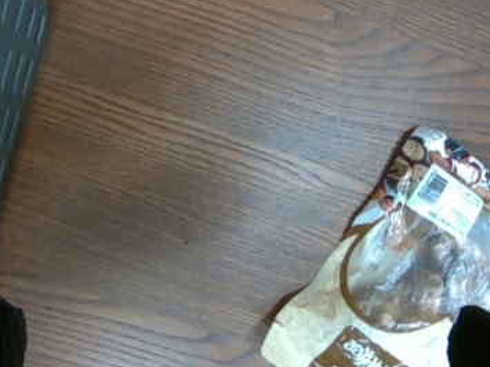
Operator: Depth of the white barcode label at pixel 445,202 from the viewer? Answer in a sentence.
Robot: The camera is separated from the white barcode label at pixel 445,202 by 346 millimetres.
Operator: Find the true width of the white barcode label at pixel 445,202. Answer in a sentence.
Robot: Side to side, the width of the white barcode label at pixel 445,202 is about 49 millimetres.
